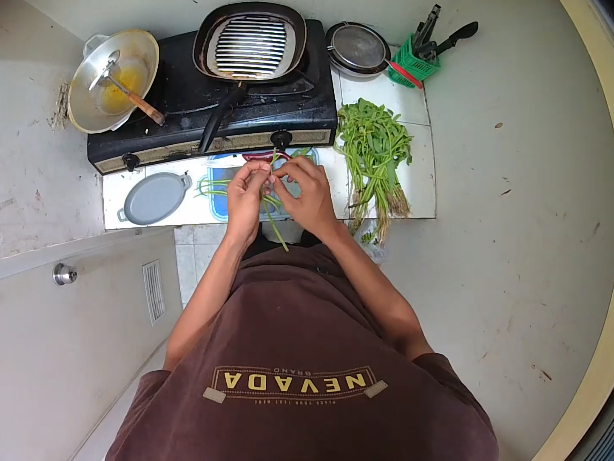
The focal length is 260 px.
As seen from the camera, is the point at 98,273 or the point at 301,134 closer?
the point at 301,134

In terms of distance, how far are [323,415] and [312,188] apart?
315 mm

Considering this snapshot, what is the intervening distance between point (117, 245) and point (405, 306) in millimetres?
1009

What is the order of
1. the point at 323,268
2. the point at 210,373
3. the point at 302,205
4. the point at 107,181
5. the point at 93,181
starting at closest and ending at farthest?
the point at 210,373 < the point at 302,205 < the point at 323,268 < the point at 93,181 < the point at 107,181

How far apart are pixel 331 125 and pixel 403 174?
0.963 ft

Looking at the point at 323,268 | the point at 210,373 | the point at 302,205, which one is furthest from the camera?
the point at 323,268

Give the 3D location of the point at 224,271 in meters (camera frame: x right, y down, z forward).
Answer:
(-0.134, 0.067, 0.411)

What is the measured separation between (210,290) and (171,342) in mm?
121

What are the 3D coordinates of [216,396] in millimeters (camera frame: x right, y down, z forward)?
(-83, 159, 203)

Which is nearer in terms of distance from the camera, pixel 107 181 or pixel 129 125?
pixel 129 125

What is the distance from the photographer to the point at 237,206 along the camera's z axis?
1.344 ft

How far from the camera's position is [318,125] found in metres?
0.608

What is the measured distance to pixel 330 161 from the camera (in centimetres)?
73.1

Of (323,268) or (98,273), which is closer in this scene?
(323,268)

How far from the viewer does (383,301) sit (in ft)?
1.361

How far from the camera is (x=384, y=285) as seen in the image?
1.413 ft

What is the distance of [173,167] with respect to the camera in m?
0.683

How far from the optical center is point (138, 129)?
0.541 meters

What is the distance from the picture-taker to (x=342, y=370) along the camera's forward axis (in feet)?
0.845

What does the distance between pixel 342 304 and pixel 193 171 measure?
565 mm

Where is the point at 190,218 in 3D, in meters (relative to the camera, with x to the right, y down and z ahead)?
(-0.734, -0.080, 1.540)

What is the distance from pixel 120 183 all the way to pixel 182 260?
0.934 metres

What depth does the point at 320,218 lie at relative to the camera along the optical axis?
422 millimetres
